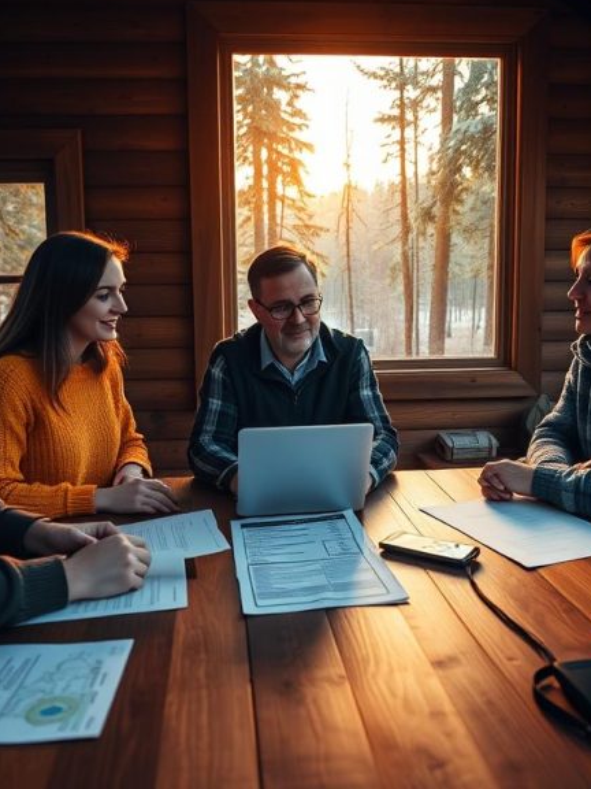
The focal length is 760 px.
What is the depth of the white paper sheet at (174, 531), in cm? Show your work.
Edge pixels: (120, 530), (213, 512)
Real span across the view ≈ 18.6 cm
Span in the image = √((213 - 120)² + (530 - 512)²) = 95 px
Distance = focal length · real span / span in the image = 760 · 18.6 / 95 = 148.8 cm
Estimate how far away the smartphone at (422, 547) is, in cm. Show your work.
Edge pixels: (380, 540), (478, 555)
Real span across the view ≈ 17.7 cm
Span in the image = √((478 - 380)² + (555 - 540)²) = 99 px
Distance = focal length · real span / span in the image = 760 · 17.7 / 99 = 135.9 cm
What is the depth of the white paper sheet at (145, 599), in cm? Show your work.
Edge pixels: (23, 623), (187, 605)
Real span across the view ≈ 25.1 cm
Span in the image = √((187 - 23)² + (623 - 605)²) = 165 px
Distance = focal length · real span / span in the image = 760 · 25.1 / 165 = 115.6 cm
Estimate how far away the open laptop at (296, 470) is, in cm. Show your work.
Edge pixels: (236, 473), (372, 467)
Real span across the view ≈ 27.6 cm
Span in the image = √((372 - 236)² + (473 - 467)²) = 136 px
Distance = focal length · real span / span in the image = 760 · 27.6 / 136 = 154.2 cm
